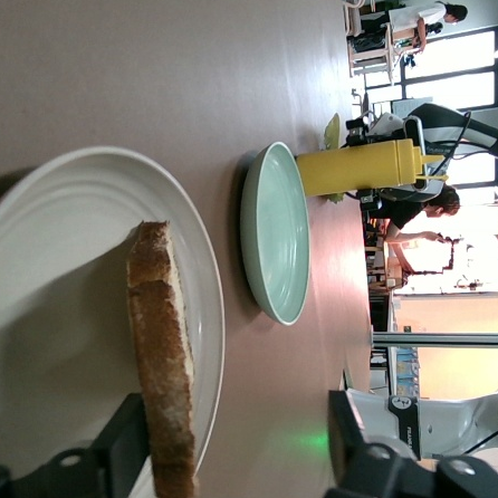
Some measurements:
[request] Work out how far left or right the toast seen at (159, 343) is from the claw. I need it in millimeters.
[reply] 24 left
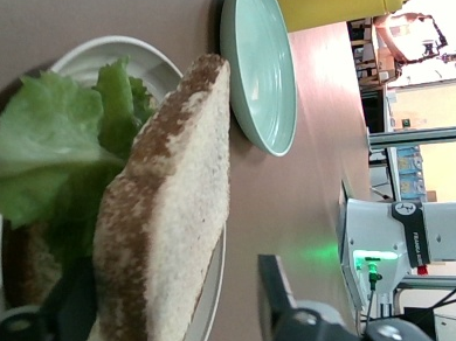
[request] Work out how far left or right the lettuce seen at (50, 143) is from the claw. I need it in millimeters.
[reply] 46 left
